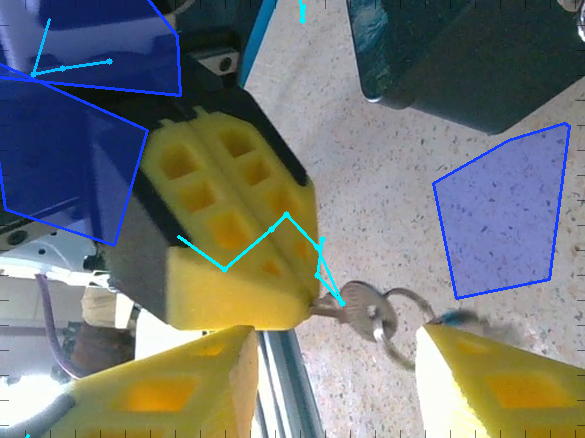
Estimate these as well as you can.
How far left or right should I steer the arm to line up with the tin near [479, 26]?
50 millimeters to the right
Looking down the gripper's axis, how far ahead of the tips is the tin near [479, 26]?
95 millimeters
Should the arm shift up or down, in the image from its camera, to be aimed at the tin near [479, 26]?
up
